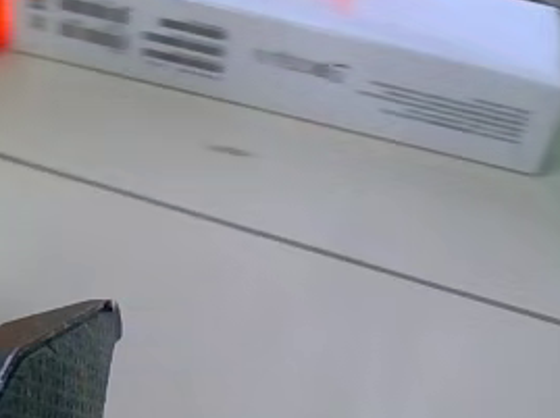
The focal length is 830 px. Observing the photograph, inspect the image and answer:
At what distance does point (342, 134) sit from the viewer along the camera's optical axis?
0.297 m

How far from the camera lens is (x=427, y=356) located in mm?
206

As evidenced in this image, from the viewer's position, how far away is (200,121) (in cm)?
29.0

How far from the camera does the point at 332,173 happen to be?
0.274 meters

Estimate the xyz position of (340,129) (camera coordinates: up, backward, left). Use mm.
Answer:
(28, -299, -22)

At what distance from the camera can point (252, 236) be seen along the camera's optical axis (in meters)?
0.240

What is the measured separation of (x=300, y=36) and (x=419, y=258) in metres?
0.090

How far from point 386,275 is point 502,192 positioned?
71 millimetres

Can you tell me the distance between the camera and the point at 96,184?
25.3cm

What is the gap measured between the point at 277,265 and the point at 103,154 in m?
0.073

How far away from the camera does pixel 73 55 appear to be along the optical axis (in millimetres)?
300

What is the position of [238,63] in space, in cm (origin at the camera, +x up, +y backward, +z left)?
(4.9, -29.0, 1.4)

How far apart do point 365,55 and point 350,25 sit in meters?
0.012

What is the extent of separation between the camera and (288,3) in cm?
29.4

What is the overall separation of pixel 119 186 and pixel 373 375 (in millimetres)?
102

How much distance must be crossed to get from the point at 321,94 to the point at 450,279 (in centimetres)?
8.8

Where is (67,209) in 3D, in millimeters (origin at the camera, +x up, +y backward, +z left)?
(0, -240, 61)

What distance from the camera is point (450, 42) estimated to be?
286 millimetres
